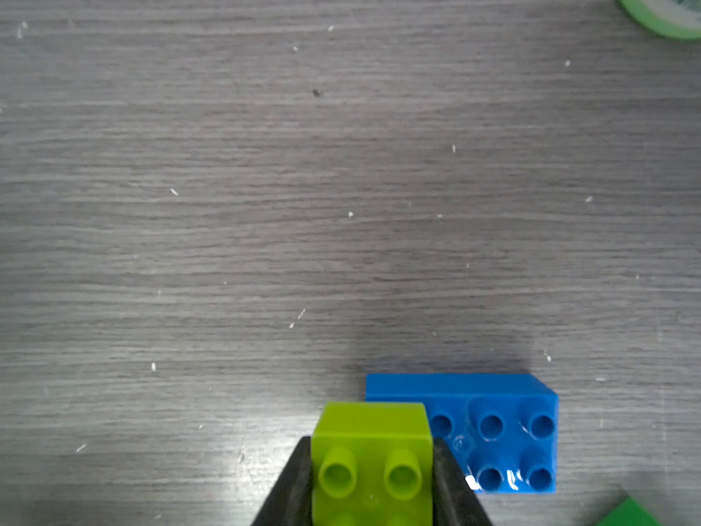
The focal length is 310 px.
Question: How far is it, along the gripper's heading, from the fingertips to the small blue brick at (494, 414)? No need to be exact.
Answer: 0.01m.

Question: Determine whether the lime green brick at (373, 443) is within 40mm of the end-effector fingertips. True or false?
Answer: true

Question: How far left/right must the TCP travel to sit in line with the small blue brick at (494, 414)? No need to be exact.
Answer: It comes to 0.04m right.

